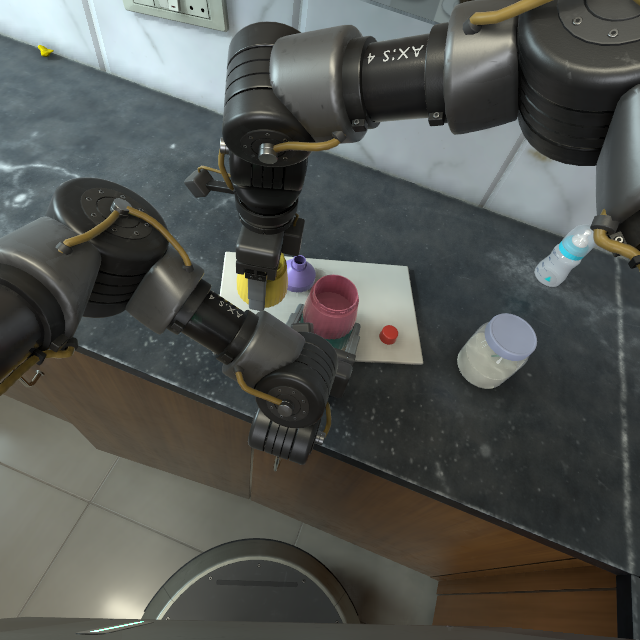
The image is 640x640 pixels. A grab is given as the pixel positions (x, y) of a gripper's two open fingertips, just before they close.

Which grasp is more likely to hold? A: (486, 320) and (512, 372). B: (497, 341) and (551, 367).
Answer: A

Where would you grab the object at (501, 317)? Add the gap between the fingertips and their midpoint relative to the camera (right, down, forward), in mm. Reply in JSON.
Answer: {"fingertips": [[479, 323], [527, 365]], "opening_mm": 90, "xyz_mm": [272, 36, 655]}

